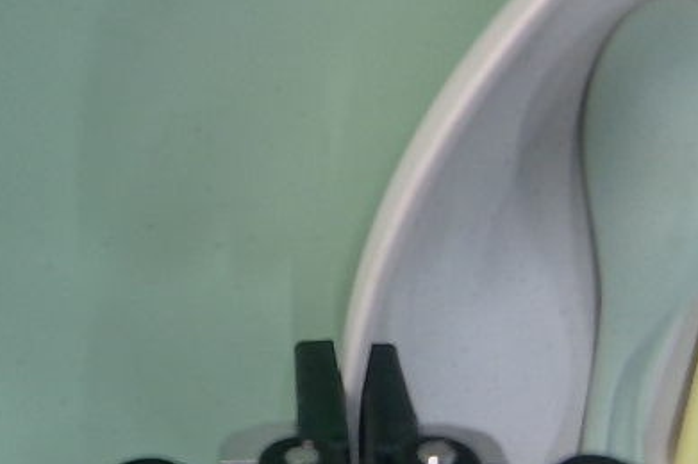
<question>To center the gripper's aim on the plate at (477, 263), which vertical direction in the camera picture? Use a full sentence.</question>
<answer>To point right at the plate at (477, 263), the image-frame shift for the gripper is up.</answer>
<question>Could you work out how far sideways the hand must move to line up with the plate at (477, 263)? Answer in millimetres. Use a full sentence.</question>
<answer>The horizontal offset in the image from the tool tip to the plate at (477, 263) is 28 mm right.</answer>
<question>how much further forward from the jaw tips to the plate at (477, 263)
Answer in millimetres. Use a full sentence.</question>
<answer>Moving straight along its axis, the tool tip reaches the level of the plate at (477, 263) after 22 mm.</answer>
